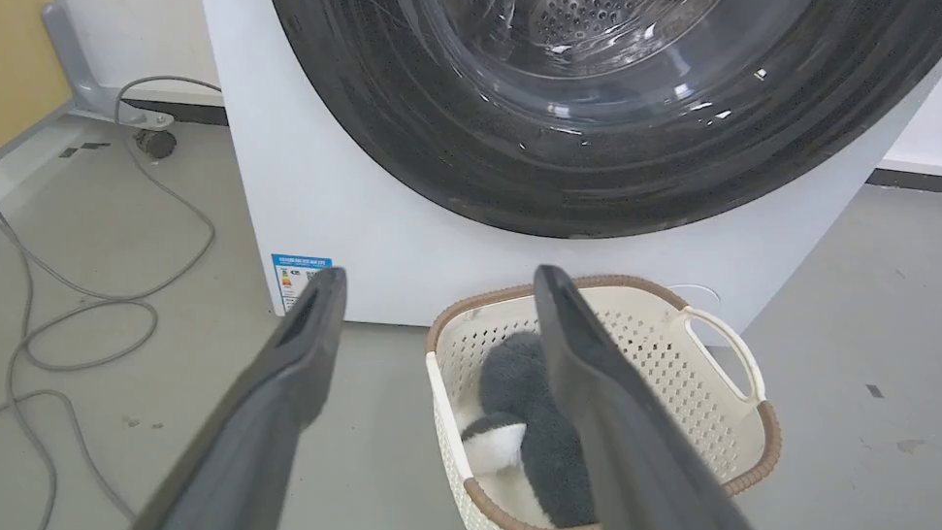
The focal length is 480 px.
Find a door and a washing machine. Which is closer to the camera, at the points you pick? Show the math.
Door: at (609, 169), depth: about 41.4 cm
Washing machine: at (298, 186), depth: about 46.8 cm
Comparison: 41.4 < 46.8
Answer: door
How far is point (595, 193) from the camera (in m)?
0.42
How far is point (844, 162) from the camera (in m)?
0.43
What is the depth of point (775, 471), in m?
0.54
